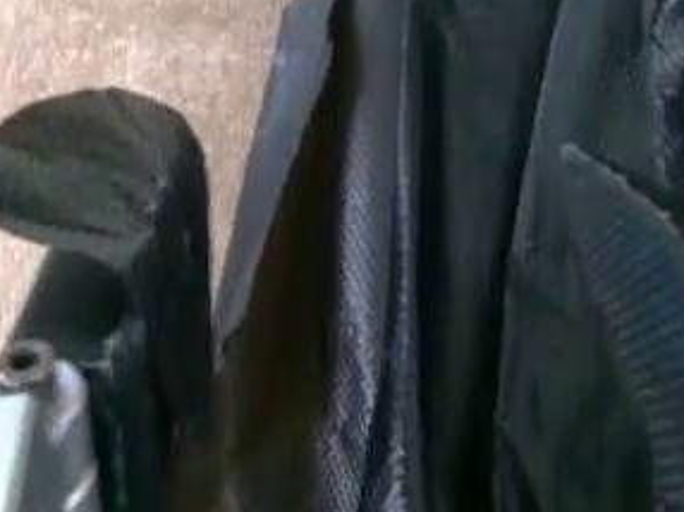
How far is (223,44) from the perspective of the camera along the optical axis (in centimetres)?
51.0

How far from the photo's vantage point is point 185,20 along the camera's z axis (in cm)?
52.1

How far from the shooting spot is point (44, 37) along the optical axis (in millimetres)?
543

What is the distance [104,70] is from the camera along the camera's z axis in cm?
52.3
